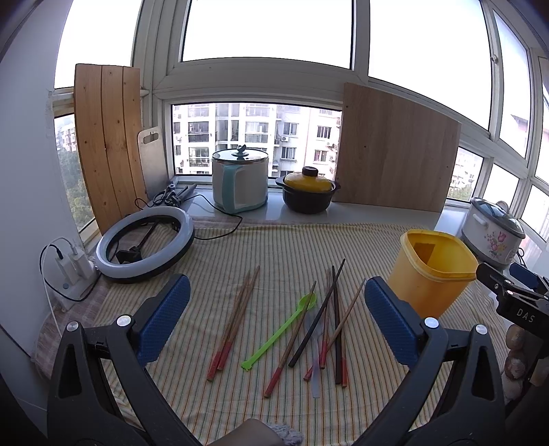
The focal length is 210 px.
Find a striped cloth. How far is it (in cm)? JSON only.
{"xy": [275, 247], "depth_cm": 47.1}
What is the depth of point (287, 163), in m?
0.775
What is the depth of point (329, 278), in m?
0.391
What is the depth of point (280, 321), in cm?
30.3
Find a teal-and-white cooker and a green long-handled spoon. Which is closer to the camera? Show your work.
Teal-and-white cooker: pixel (240, 182), depth ≈ 54.5 cm
Green long-handled spoon: pixel (277, 332), depth ≈ 28.3 cm
Compare the depths: 28.3 < 54.5
Closer to the camera: green long-handled spoon
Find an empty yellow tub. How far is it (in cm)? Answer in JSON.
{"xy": [431, 271], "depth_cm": 20.9}
